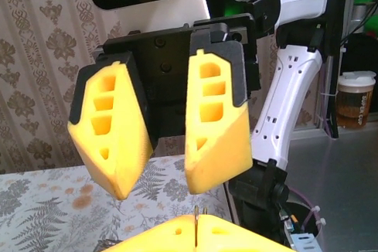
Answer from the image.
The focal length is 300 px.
Camera distance of the paper cup located at column 355, row 98?
A) 61 inches
B) 129 inches
C) 271 inches
D) 29 inches

D

how big is the paper cup located at column 355, row 98 lengthwise
A) 6 inches
B) 40 inches
C) 11 inches
D) 21 inches

A

For my lab report, what is the width of the paper cup located at column 355, row 98?
A) 6 inches
B) 3 inches

B

